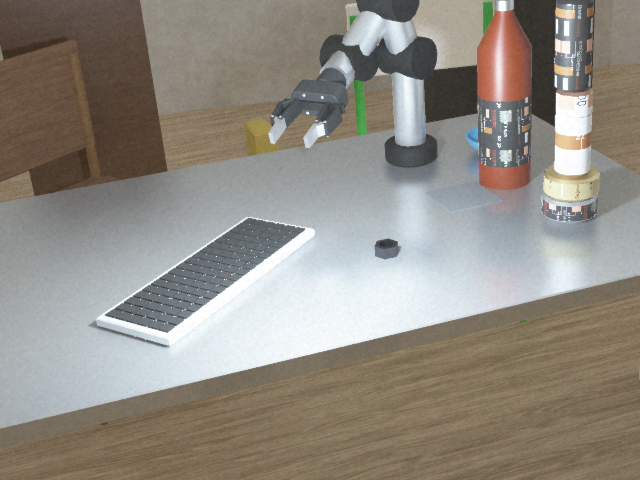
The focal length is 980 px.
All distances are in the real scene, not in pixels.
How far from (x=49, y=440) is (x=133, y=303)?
4.016ft

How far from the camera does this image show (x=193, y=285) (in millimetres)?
1392

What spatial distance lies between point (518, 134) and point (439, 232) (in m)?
0.232

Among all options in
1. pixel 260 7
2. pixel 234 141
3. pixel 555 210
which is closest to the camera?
pixel 555 210

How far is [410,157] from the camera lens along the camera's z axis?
1.761 meters

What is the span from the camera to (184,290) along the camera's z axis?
138.0cm

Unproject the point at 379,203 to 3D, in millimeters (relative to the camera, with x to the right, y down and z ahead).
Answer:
(100, -61, 1640)

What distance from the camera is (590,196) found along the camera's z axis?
4.905 feet

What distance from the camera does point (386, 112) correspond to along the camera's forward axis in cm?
451.6

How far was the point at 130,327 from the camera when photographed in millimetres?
1306

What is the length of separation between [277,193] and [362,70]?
0.859 feet

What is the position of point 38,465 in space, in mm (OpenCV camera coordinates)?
(-677, 542, 2348)

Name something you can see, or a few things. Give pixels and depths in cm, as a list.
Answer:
- can (573,45): 140.5 cm

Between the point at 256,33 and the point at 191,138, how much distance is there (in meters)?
0.644

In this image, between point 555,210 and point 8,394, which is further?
point 555,210

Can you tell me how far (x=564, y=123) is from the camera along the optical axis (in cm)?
146.0

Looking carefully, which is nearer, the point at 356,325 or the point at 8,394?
the point at 8,394

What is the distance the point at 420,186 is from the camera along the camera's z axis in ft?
5.548
